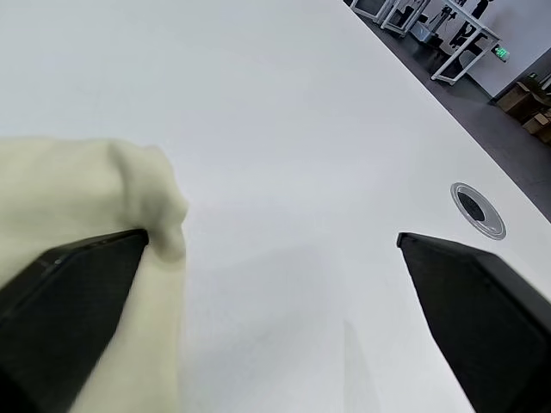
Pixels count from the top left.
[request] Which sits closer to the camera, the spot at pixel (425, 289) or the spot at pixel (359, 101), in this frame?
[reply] the spot at pixel (425, 289)
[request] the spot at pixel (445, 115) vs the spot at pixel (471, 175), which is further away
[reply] the spot at pixel (445, 115)
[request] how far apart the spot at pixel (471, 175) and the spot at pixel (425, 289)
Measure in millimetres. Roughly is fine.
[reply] 254 mm
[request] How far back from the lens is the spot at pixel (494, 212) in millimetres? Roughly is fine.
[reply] 247 mm
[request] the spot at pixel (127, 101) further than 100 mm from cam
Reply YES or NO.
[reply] YES
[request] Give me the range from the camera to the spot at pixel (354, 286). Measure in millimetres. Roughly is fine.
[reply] 137 mm
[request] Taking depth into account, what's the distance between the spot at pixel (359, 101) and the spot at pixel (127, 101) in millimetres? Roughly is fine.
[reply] 212 mm
